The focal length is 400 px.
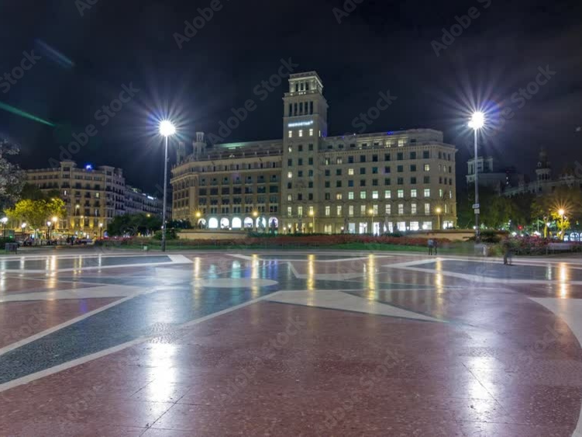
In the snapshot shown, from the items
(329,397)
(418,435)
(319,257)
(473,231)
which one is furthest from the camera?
(473,231)

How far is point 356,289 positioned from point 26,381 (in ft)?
34.2

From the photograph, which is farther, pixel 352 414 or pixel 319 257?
pixel 319 257

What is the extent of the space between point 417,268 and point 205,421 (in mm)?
21010

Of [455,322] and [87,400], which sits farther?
[455,322]

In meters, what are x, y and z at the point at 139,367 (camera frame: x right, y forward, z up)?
(-2.16, 5.74, -2.14)

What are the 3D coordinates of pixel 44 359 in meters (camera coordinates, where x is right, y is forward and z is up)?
(-3.78, 6.17, -2.17)

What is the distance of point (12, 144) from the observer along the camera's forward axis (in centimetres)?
4400

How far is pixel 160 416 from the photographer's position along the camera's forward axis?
4.21m

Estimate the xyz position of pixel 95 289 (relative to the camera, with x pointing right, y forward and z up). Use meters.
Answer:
(-6.85, 14.07, -2.51)

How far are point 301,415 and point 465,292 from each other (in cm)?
1089

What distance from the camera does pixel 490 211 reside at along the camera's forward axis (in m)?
77.8

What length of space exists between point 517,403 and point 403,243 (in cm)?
4030

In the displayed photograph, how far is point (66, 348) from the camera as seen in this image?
6811mm

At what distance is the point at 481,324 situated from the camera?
8.44m

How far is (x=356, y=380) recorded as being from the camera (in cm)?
515

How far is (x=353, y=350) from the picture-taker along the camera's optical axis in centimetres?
653

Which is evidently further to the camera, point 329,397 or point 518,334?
point 518,334

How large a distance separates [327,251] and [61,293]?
104 ft

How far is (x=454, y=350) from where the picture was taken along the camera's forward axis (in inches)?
257

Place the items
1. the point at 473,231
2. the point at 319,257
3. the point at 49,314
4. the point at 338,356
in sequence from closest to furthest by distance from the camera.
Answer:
the point at 338,356 → the point at 49,314 → the point at 319,257 → the point at 473,231

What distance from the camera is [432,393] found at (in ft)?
15.6

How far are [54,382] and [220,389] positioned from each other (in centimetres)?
220
